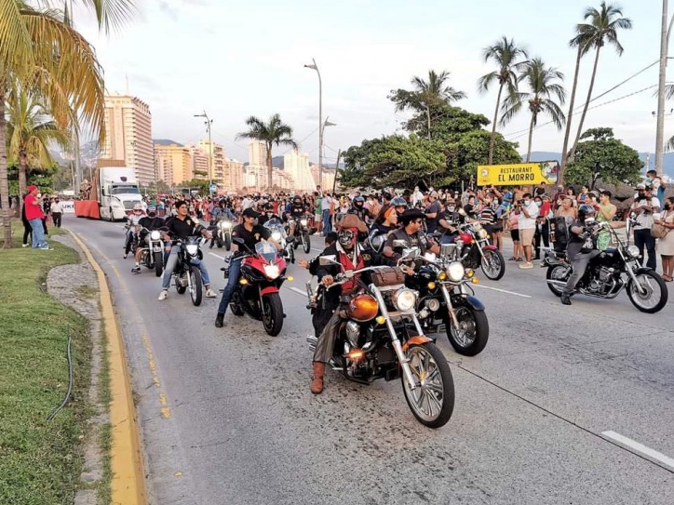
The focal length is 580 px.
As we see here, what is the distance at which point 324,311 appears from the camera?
5.95 meters

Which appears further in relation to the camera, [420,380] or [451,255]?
[451,255]

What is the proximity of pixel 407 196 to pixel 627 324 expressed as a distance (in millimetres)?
18891

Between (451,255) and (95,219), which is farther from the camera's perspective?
(95,219)

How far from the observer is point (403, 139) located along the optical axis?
4442cm

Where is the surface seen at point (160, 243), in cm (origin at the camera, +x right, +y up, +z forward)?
(-377, 20, 1255)

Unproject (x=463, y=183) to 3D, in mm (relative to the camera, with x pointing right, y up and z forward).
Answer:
(9540, 5207, 44035)

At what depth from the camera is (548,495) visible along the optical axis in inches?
136

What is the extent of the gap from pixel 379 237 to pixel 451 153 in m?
41.0

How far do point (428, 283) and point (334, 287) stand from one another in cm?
101

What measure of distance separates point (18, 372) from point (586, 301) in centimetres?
796

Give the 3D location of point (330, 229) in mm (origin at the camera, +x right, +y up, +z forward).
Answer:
(-243, 952, 23913)

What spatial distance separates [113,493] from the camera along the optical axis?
347 centimetres

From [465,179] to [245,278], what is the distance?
40593mm

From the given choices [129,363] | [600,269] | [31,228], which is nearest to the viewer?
[129,363]

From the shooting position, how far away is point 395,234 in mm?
7048

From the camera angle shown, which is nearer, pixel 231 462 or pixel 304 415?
pixel 231 462

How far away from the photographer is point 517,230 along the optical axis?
1504cm

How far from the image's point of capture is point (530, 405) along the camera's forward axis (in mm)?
4855

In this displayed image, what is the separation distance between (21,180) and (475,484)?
27.6 m

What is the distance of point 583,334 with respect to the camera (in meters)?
7.22

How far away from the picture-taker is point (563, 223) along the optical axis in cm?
1172

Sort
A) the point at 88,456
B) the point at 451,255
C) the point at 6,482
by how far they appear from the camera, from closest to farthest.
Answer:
the point at 6,482, the point at 88,456, the point at 451,255
